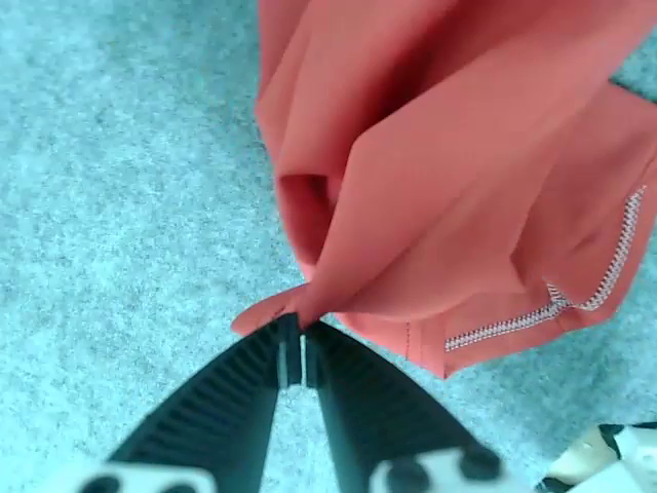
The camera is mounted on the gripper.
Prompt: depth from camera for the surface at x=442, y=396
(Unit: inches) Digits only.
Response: 9.4

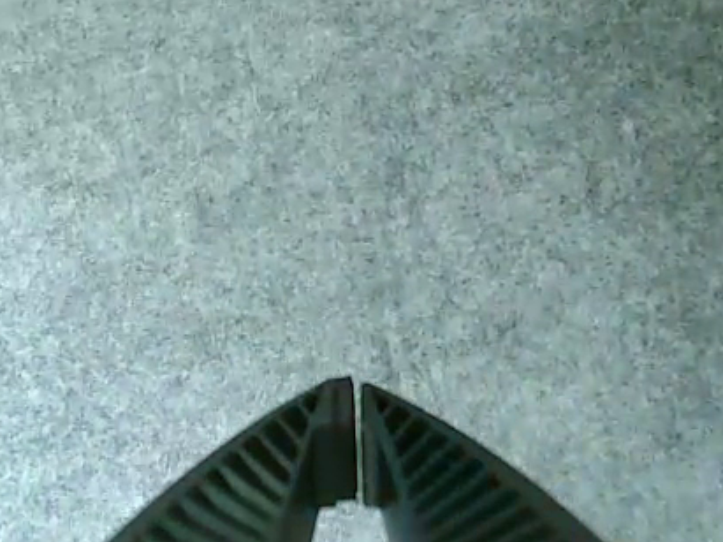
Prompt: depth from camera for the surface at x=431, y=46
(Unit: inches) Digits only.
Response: 10.4

